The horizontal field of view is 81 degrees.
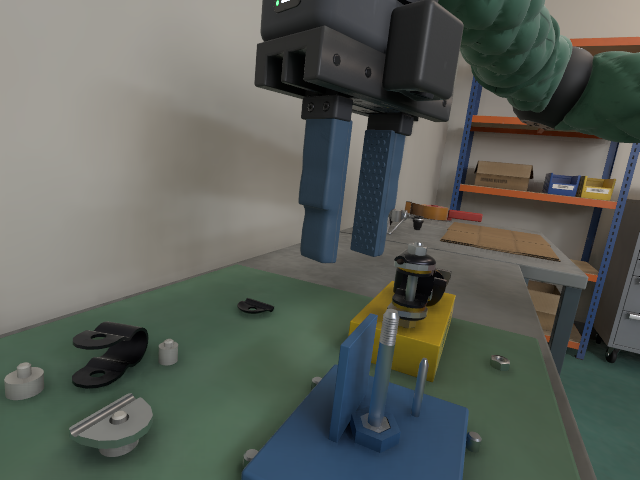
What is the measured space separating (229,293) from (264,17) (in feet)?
0.981

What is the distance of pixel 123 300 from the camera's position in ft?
1.188

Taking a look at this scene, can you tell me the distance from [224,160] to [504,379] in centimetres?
44.5

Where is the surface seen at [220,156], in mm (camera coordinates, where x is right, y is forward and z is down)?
(-144, 538, -121)

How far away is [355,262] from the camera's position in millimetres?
673

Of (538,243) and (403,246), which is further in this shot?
(538,243)

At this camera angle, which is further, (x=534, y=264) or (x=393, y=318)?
(x=534, y=264)

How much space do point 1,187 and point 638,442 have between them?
7.106 feet

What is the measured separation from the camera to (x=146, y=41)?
398 mm

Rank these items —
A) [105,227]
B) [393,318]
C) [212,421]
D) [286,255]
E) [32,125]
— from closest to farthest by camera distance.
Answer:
[393,318] → [212,421] → [32,125] → [105,227] → [286,255]

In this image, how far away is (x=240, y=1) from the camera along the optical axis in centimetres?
51.8

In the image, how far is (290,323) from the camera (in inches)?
13.85

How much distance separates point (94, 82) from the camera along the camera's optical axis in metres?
0.356

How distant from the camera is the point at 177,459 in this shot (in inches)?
7.20

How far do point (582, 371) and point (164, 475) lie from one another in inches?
99.66

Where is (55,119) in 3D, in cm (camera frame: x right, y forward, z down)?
(-23.5, 33.1, -10.7)

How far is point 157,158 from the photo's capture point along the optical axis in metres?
0.438

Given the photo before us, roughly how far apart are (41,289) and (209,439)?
25.6 cm

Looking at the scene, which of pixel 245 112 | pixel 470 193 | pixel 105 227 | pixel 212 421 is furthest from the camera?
pixel 470 193

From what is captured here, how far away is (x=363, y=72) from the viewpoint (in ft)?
0.547

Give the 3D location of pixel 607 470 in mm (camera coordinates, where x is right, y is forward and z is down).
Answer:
(1042, 1346, 835)

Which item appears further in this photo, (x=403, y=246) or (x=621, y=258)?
(x=621, y=258)

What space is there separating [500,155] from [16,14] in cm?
284.5
